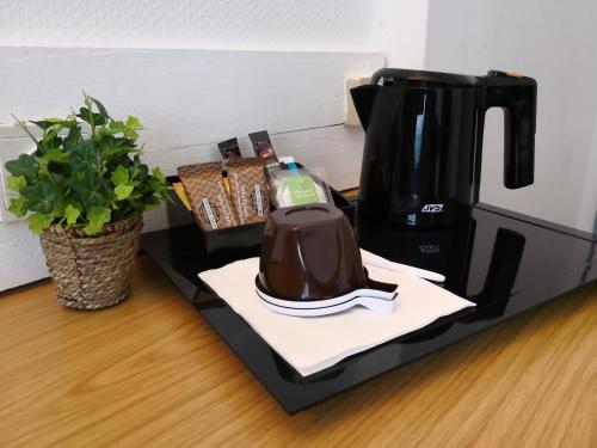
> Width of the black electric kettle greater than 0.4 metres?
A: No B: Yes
A
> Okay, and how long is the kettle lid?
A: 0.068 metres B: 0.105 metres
B
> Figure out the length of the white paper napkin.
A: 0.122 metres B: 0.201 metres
B
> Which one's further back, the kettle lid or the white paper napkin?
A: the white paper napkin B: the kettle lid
B
